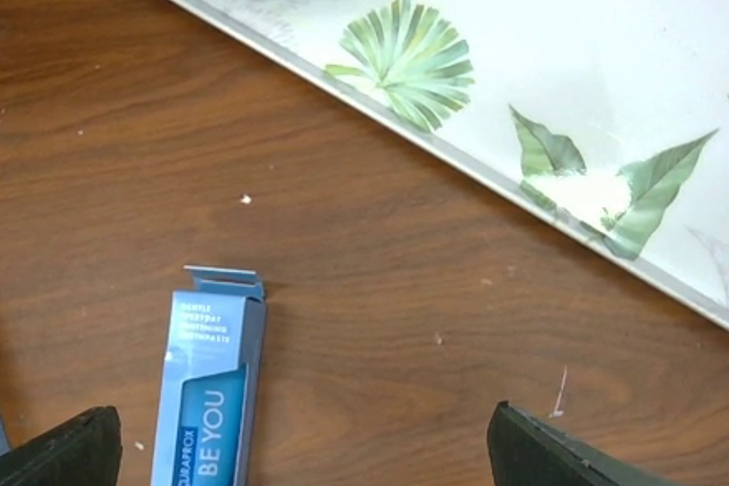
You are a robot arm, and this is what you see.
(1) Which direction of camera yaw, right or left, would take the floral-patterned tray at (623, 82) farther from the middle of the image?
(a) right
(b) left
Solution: b
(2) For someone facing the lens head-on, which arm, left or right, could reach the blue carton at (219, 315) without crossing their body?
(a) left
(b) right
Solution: b
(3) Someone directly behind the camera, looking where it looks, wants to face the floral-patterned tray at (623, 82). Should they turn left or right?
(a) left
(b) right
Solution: b
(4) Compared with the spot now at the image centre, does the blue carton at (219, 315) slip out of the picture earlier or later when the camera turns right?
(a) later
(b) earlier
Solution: b
